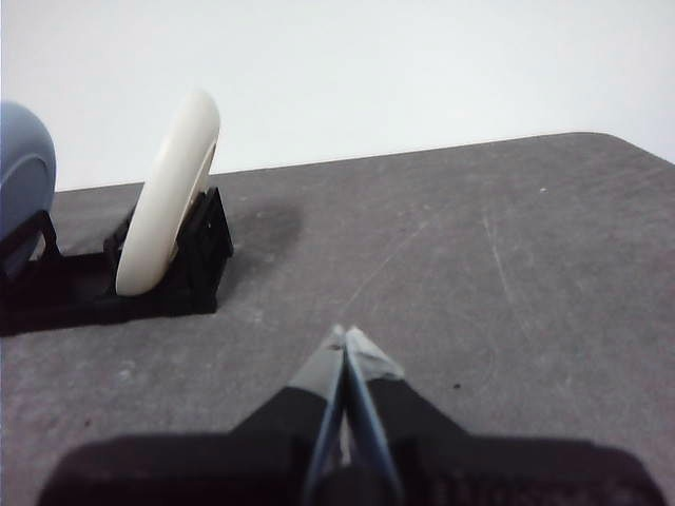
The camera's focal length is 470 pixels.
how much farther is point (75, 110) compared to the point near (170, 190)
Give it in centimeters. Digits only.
38.3
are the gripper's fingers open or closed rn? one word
Closed
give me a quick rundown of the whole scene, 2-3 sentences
A wrist camera looks across a dark grey, lightly scratched tabletop with a plain white background behind it. On the left, a black rack holds a cream-colored rounded dish, with a bluish-grey one partly cut off by the image edge. The gripper's fingers come in from the bottom center, and the right side of the table is clear.
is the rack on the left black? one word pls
Yes
